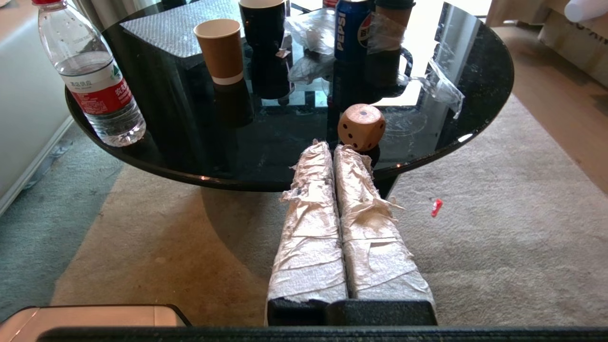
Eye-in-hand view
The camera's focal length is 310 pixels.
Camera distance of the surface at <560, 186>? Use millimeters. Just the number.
966
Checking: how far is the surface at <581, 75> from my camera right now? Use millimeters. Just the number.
1432
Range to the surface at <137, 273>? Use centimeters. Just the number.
79.8
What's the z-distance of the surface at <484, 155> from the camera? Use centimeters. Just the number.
106.8
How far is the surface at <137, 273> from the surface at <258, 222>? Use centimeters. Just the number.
33.9
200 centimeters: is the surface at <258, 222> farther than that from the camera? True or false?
False
